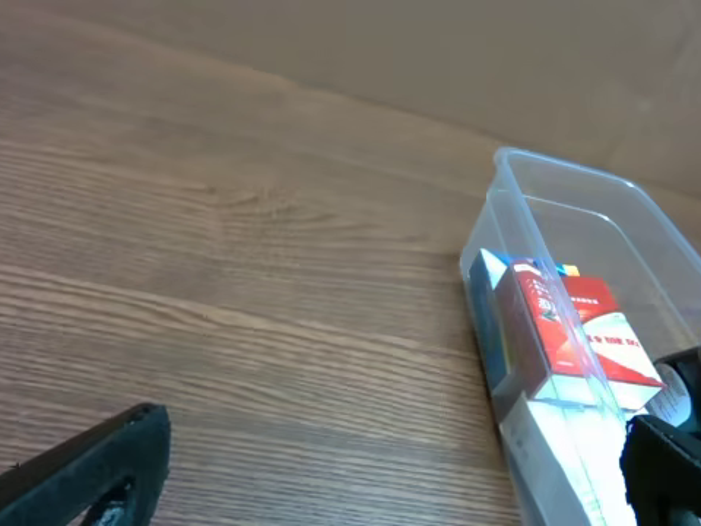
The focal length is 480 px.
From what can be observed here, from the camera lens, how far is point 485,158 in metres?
0.55

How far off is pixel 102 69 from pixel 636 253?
502 mm

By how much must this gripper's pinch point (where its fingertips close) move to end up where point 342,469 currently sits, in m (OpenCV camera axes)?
(-0.012, 0.070, 0.145)

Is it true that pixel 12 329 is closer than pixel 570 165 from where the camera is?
Yes

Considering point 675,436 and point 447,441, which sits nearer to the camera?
point 675,436

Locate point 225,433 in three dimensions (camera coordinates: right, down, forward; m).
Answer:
(-0.061, 0.084, 0.241)

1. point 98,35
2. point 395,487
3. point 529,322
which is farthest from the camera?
point 98,35

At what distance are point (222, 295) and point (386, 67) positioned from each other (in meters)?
0.39

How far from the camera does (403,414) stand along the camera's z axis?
0.27 meters

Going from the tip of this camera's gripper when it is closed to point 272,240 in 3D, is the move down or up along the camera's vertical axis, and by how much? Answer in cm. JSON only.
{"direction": "up", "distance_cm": 5.1}

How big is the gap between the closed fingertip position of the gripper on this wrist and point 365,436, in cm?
17.2

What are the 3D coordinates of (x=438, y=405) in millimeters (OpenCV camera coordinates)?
(53, 85, 280)

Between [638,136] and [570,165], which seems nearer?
[570,165]

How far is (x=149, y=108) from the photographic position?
44.2cm

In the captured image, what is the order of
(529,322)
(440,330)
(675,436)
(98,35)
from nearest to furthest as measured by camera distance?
1. (675,436)
2. (529,322)
3. (440,330)
4. (98,35)

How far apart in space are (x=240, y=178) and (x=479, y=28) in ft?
1.11

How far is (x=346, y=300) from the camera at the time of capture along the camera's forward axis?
0.33 meters

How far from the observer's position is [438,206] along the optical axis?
1.459 feet

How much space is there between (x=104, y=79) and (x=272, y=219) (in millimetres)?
234

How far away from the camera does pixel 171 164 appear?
1.280 feet

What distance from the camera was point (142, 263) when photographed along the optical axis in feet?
1.01

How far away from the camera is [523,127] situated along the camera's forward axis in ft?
1.97

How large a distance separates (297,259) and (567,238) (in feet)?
0.75

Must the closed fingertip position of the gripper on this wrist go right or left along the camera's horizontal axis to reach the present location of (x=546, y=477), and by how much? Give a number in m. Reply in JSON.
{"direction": "right", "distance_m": 0.092}

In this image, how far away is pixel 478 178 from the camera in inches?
19.94

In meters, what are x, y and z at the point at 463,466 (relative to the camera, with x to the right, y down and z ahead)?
(0.063, 0.112, 0.255)

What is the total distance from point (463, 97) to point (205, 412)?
1.599ft
